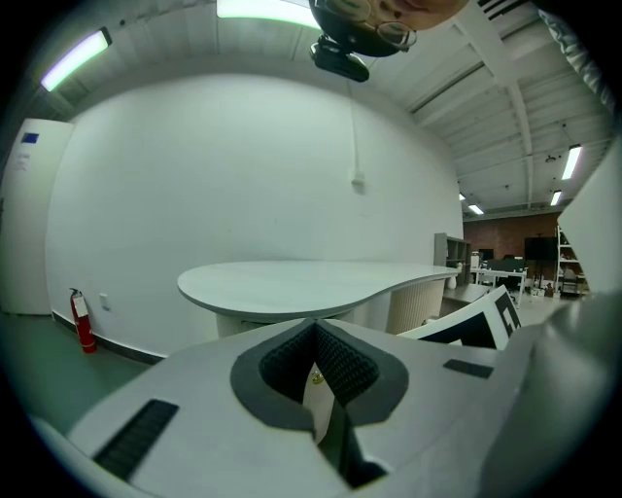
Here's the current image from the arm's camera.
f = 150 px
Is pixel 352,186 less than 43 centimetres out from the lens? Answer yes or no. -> No.
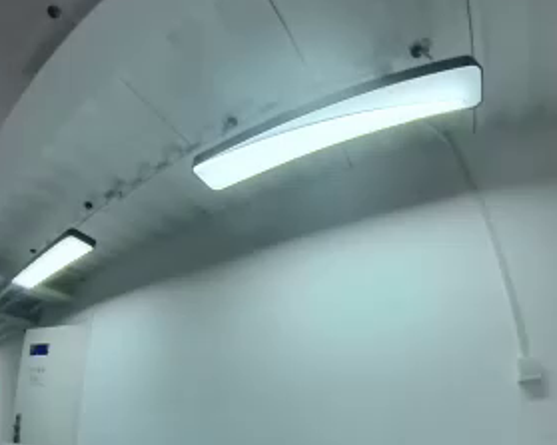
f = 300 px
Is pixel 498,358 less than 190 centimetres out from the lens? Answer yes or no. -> Yes.
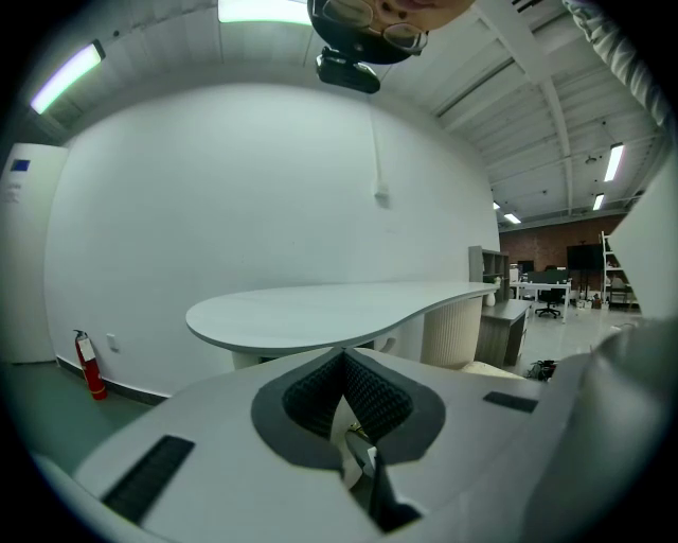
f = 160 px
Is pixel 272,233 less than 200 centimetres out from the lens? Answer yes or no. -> Yes.
